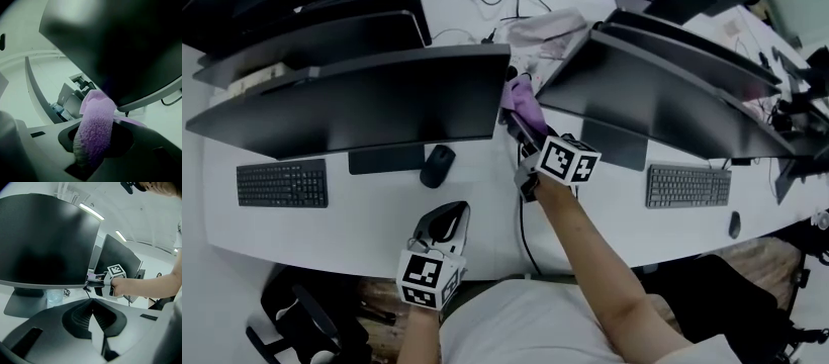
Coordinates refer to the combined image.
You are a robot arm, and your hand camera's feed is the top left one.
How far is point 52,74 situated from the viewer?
1552 millimetres

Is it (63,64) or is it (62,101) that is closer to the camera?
(62,101)

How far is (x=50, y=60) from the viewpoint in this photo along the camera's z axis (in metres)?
1.817

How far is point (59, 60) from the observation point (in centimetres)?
218.2

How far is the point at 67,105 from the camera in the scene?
0.466 m

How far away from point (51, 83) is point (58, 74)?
1.631ft

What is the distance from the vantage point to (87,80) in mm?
3052

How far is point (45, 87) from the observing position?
121.7cm

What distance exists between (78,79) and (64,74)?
99.2cm

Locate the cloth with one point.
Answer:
[96, 121]

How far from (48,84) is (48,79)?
0.673 ft

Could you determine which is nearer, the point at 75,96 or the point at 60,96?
the point at 75,96

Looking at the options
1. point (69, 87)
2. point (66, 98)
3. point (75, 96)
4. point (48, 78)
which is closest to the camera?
point (75, 96)

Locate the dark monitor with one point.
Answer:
[135,46]

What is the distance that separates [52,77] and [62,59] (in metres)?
1.519

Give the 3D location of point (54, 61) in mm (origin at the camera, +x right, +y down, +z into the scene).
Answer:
(-1588, -1257, 1962)

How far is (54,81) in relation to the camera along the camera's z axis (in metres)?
1.485

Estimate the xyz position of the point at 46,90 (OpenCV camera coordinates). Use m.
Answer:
(-1.155, -0.021, 1.195)

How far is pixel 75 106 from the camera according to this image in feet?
1.406
